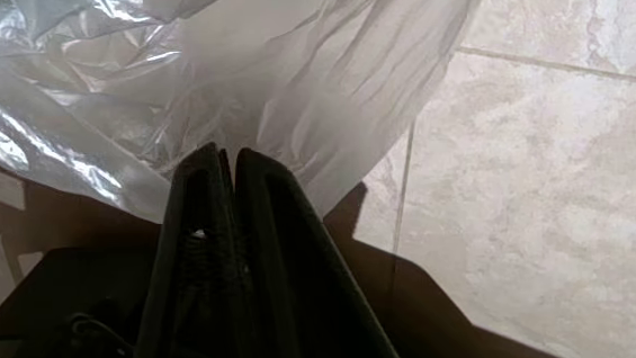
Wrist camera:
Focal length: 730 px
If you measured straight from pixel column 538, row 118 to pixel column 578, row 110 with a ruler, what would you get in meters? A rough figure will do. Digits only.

0.02

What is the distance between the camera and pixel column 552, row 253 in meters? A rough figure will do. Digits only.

0.54

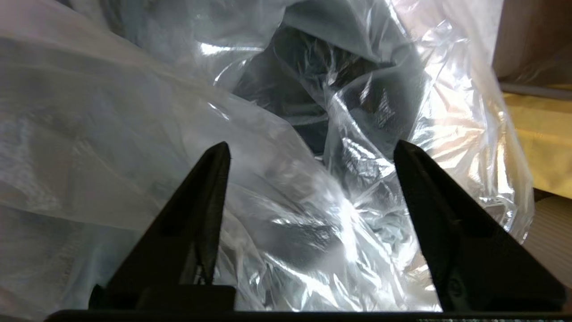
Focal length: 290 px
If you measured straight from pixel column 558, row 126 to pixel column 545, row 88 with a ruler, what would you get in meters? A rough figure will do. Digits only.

0.09

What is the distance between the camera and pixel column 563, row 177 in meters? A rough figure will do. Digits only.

0.45

